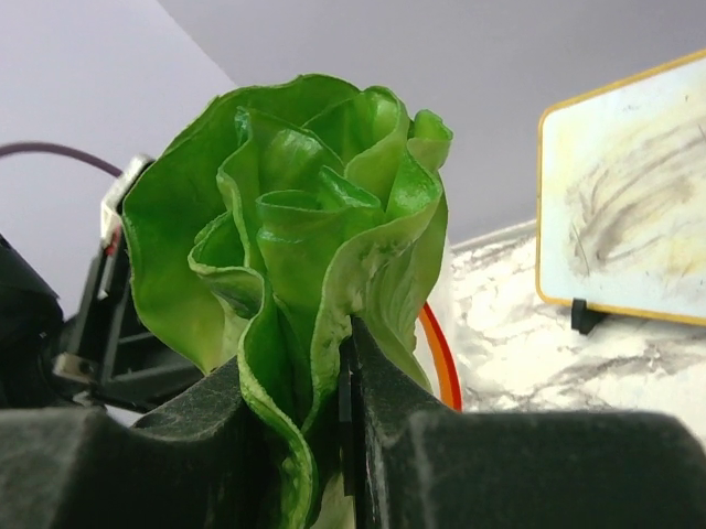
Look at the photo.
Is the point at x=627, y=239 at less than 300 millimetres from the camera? no
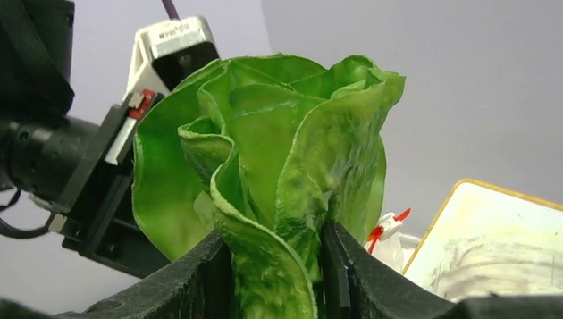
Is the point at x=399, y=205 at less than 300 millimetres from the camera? no
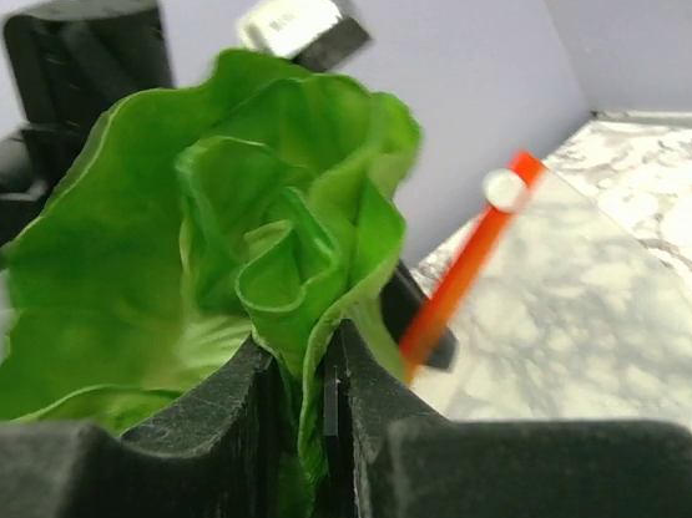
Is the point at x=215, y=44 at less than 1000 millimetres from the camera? yes
